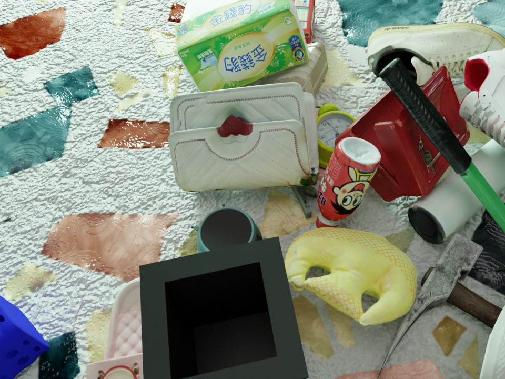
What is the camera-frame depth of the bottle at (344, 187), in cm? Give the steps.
Opposite edges: (361, 138), (320, 227)
True size across the view ~ 13.0 cm
Size in pixels = sqrt((361 - 320)**2 + (227 - 138)**2) = 98 px
Focal length ~ 480 px
Depth = focal length * true size / size in pixels = 480 * 13.0 / 98 = 63.7 cm
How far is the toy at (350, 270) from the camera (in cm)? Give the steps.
Opposite edges: (292, 241), (413, 304)
True size across the view ~ 17.1 cm
Size in pixels = sqrt((413 - 292)**2 + (304 - 241)**2) = 136 px
Depth = focal length * true size / size in pixels = 480 * 17.1 / 136 = 60.4 cm
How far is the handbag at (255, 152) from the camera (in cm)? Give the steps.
Opposite edges: (168, 137), (316, 137)
True size across the view ~ 20.9 cm
Size in pixels = 316 - 168 = 148 px
Depth = focal length * true size / size in pixels = 480 * 20.9 / 148 = 67.8 cm
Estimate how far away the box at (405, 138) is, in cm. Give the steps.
Opposite edges: (371, 181), (459, 102)
True size across the view ~ 16.9 cm
Size in pixels = sqrt((459 - 371)**2 + (181 - 102)**2) = 118 px
Depth = focal length * true size / size in pixels = 480 * 16.9 / 118 = 68.7 cm
